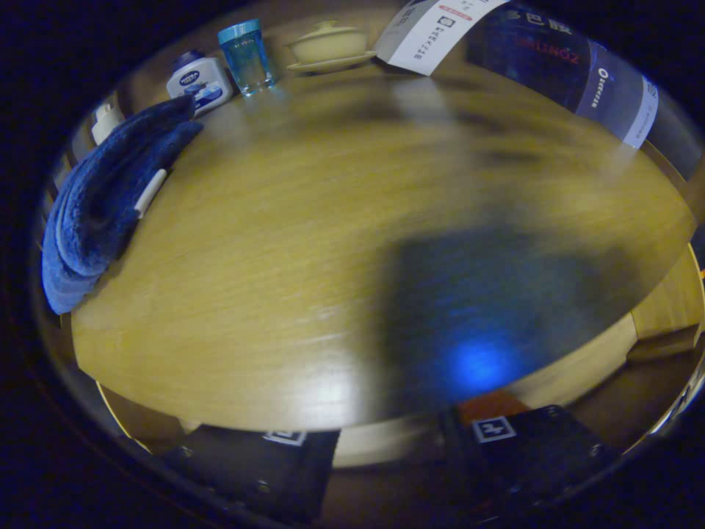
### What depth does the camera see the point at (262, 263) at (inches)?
Depth: 2.3in.

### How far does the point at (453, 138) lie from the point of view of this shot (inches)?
2.8in or so.

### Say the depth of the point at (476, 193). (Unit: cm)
Its depth is about 6.0cm.

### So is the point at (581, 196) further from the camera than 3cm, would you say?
Yep

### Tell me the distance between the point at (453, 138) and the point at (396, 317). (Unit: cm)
Roughly 7.6cm.

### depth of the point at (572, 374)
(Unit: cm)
About 11.4cm from the camera.

